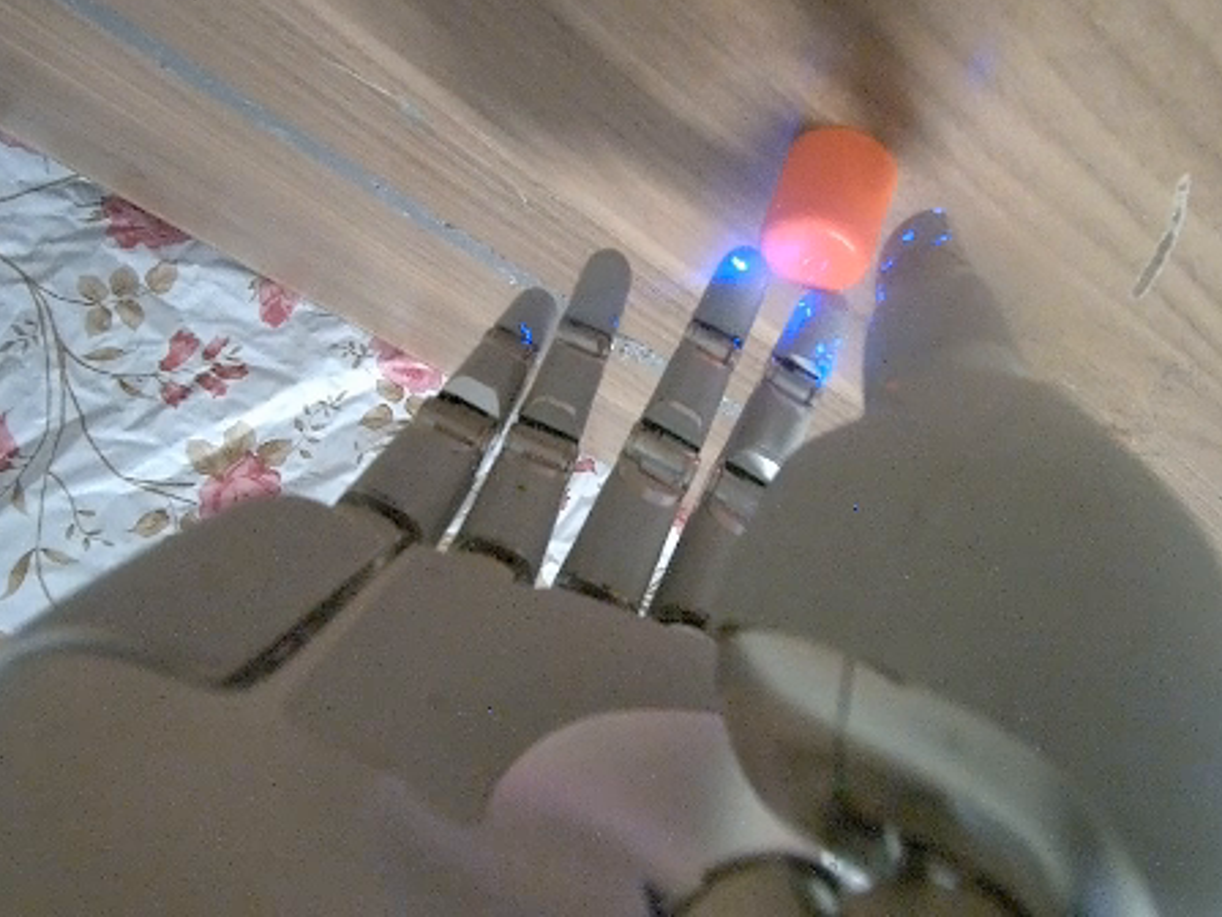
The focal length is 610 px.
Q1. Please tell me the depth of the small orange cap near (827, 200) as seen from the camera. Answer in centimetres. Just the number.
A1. 12.6

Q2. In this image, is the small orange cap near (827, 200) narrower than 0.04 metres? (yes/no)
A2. yes

